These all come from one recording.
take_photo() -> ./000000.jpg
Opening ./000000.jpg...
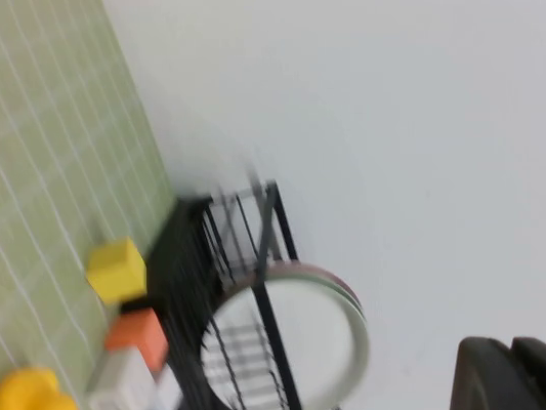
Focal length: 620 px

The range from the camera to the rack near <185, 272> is 25.9 in.
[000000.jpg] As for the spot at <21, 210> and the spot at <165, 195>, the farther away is the spot at <165, 195>.
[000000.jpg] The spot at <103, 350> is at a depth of 19.2 in.
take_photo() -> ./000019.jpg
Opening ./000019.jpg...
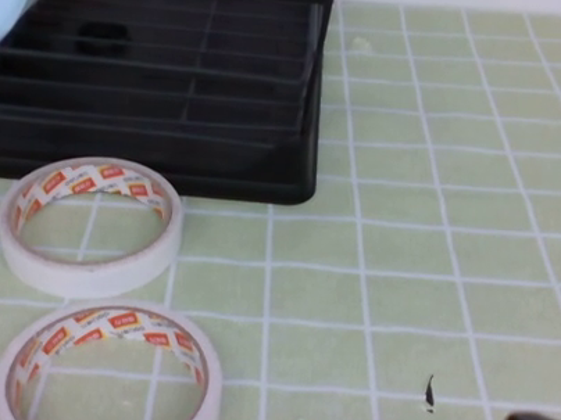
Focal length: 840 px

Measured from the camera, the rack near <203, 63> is 21.8 in away.
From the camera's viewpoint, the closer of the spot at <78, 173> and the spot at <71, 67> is the spot at <78, 173>.
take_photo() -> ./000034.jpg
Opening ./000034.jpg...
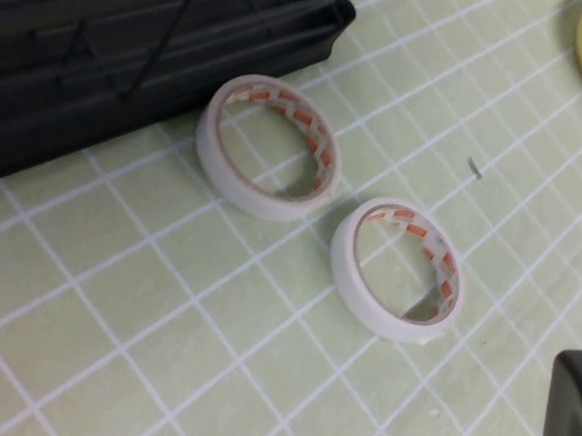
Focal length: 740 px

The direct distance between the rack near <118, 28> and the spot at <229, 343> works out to 7.5 in.
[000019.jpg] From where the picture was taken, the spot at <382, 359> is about 15.3 in away.
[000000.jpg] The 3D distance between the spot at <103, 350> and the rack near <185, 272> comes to 7.1 in.
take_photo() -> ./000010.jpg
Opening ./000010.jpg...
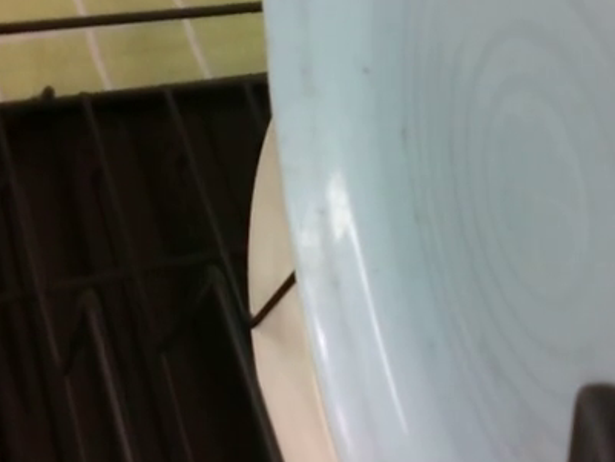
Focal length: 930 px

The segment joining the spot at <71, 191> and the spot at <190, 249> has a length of 1.7 in.
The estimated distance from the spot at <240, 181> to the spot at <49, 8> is 4.1 in.
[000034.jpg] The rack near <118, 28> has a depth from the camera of 17.0 in.
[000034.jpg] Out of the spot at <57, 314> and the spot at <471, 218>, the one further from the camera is the spot at <471, 218>.
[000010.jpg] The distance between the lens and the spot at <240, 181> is 13.1 in.
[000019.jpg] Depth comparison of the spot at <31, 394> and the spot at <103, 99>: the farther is the spot at <103, 99>.
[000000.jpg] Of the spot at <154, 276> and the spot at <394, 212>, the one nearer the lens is the spot at <154, 276>.
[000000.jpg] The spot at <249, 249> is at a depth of 33.4 in.
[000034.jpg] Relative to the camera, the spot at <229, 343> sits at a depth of 15.5 in.
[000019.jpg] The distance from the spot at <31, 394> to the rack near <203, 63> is 10.8 in.
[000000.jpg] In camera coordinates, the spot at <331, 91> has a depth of 30.8 in.
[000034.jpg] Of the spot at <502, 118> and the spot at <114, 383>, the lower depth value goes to the spot at <114, 383>.
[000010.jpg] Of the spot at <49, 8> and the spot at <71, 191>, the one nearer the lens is the spot at <71, 191>.
